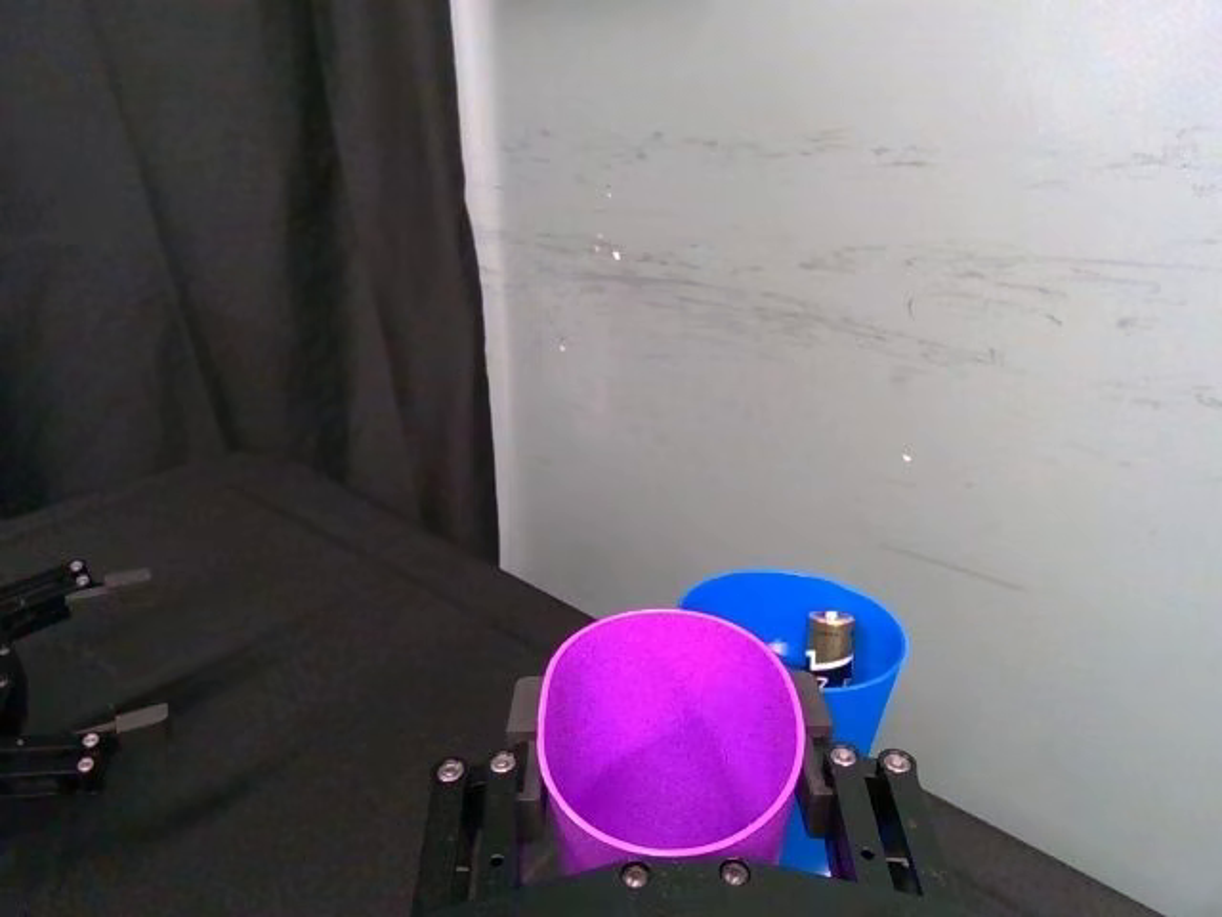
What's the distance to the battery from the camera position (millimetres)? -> 287
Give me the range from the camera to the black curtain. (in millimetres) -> 720
